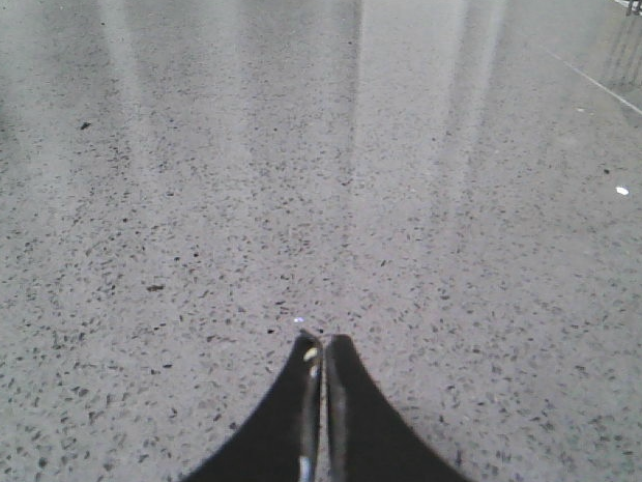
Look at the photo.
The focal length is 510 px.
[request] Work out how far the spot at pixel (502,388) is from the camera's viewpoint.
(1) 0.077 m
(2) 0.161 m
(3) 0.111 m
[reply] 2
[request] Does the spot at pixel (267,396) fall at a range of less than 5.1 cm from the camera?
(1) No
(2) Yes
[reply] 1
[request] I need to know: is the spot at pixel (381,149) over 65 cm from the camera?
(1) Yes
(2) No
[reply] 2
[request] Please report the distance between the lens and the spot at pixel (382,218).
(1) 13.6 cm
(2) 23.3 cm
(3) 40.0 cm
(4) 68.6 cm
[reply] 2
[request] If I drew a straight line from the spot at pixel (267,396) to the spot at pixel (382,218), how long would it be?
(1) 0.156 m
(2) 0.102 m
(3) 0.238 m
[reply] 1
